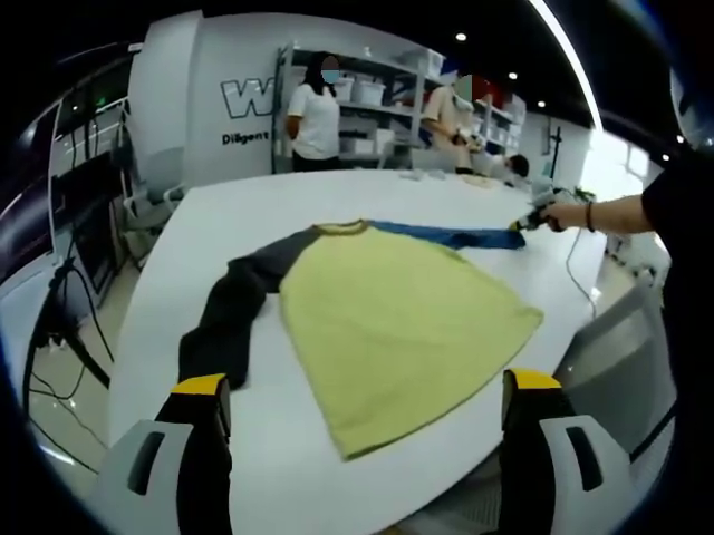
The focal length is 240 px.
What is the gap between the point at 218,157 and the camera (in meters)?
2.016

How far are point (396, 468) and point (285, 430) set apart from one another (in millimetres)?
105

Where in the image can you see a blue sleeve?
(446,235)

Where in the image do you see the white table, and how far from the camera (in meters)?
(223, 223), 0.526 meters

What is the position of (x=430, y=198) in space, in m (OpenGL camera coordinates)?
(0.258, 0.260, -0.848)

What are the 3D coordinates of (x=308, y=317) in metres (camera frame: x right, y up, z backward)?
(-0.068, -0.063, -0.293)

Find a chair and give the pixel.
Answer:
(140, 205)

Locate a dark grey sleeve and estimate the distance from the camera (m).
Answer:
(229, 318), 0.256 m

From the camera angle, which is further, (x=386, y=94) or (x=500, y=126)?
(x=500, y=126)

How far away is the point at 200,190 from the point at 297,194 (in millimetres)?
490

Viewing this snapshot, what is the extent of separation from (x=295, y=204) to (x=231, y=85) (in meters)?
2.314

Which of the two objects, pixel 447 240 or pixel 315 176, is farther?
pixel 315 176

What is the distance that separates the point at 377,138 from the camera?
2.320m

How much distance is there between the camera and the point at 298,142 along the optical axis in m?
1.457

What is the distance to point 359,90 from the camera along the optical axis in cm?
186.8

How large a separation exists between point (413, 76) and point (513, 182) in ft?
5.596

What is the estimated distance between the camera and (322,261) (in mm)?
406

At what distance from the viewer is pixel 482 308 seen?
1.092ft

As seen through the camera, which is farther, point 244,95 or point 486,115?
point 486,115

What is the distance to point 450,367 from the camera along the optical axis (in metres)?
0.243

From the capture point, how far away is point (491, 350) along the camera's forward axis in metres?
0.263
